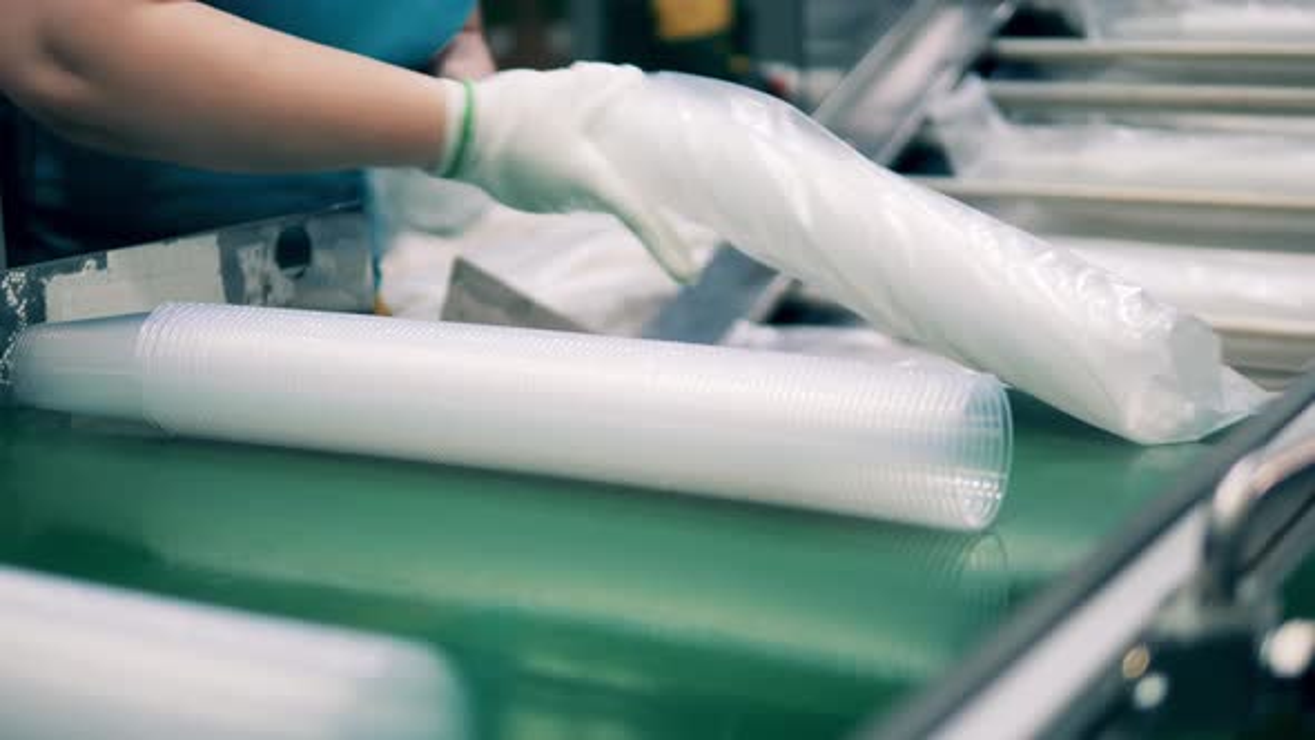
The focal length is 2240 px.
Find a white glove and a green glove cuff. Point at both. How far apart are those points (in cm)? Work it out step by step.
White glove: at (553, 150), depth ≈ 115.0 cm
Green glove cuff: at (464, 132), depth ≈ 115.6 cm
Offset across the image ≈ 4.7 cm
Depth offset = 115.6 − 115.0 = 0.6 cm
Straight-line distance = √(offset across the image² + depth offset²) = √(4.7² + 0.6²) = 4.7 cm
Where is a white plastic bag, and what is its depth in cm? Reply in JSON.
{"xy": [921, 261], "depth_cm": 111.1}
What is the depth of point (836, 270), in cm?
114.7
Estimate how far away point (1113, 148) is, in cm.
164.4
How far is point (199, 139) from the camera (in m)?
1.128
